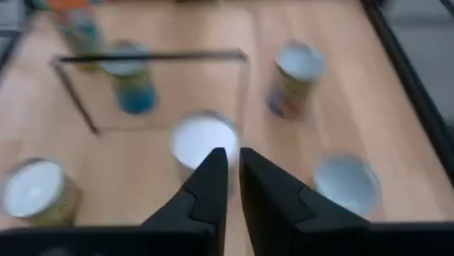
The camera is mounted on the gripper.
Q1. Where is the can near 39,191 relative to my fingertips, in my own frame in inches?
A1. 7.4 left / 5.2 down / 6.7 forward

